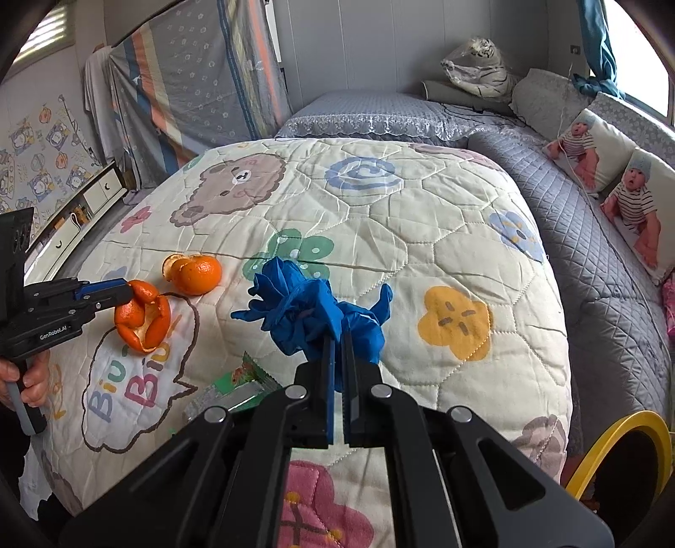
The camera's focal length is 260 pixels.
the spot at pixel (310, 90) camera range (cm): 178.2
distance camera to the spot at pixel (296, 495) (cm): 11.2
the spot at pixel (345, 299) behind the spot at pixel (320, 291) (depth) (cm): 8.2
depth separation the spot at pixel (517, 423) to the spot at pixel (361, 255) (cm): 12.8
estimated 3D distance, the spot at pixel (361, 255) to the spot at pixel (242, 250) (cm): 13.3
measured depth of the spot at pixel (242, 250) (cm): 27.7
